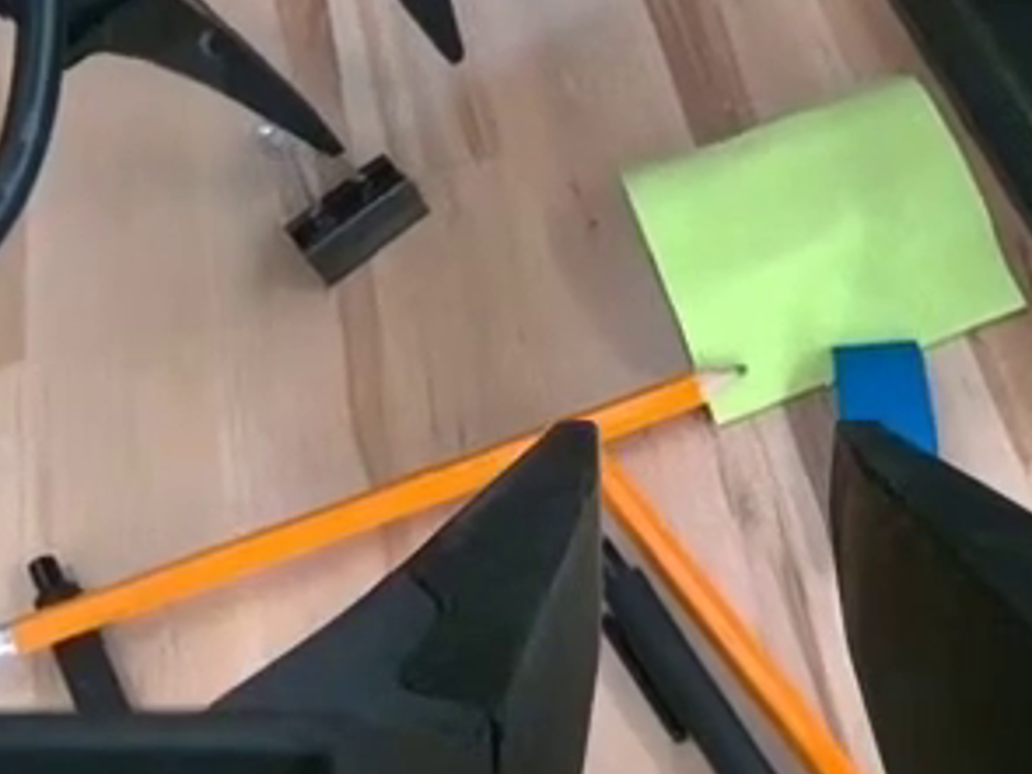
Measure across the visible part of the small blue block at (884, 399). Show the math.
True size ≈ 2.0 cm
Endpoints: (837, 399), (932, 399)
Apparent size = 932 − 837 = 95 px
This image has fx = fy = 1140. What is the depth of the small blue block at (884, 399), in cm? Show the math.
Distance = focal length × true size ÷ apparent size = 1140 × 2.0 ÷ 95 = 24.0 cm
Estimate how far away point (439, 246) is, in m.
0.289
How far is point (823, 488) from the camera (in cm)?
24.8
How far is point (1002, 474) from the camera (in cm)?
24.3
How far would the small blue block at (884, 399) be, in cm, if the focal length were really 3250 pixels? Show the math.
Distance = focal length × true size ÷ apparent size = 3250 × 2.0 ÷ 95 = 68.4 cm
